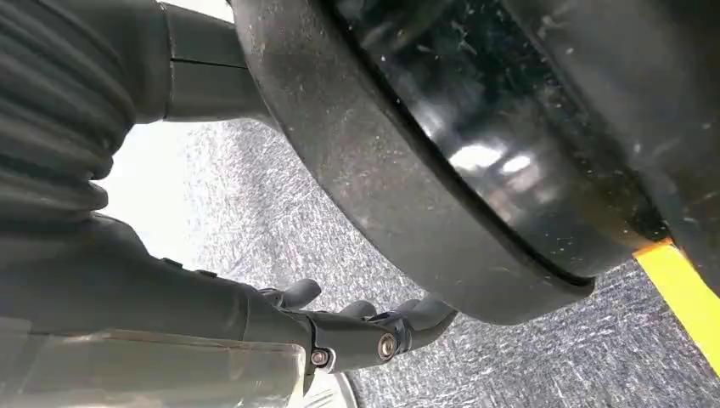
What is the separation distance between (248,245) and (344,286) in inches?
17.60

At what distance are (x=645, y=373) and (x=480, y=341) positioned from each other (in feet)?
0.760

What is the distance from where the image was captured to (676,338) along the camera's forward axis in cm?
46.7

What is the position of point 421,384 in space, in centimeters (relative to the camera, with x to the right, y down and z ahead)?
(11.8, 34.4, 70.6)

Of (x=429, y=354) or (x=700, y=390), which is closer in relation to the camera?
(x=700, y=390)

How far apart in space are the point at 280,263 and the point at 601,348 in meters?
0.789

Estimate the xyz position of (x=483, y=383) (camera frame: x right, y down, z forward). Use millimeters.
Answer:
(212, 305, 628)

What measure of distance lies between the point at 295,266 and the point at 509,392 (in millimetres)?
612

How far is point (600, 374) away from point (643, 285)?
14.0cm

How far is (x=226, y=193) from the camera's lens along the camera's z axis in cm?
132.0

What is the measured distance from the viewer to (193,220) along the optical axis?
1452 millimetres

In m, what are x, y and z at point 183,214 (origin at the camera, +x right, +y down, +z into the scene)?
(-0.727, 0.033, 1.507)

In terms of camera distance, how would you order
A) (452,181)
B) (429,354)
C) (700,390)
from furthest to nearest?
(429,354) > (700,390) > (452,181)

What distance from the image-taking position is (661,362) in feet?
1.555

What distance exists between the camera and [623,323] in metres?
0.505

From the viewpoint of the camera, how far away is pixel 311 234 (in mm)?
989

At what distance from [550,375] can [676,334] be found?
175 mm

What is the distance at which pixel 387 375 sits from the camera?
0.761m

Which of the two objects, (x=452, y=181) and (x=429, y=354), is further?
(x=429, y=354)

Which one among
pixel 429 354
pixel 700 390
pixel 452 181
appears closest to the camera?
pixel 452 181

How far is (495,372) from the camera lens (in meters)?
0.617

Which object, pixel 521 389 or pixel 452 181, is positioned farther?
pixel 521 389

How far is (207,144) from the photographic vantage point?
58.23 inches
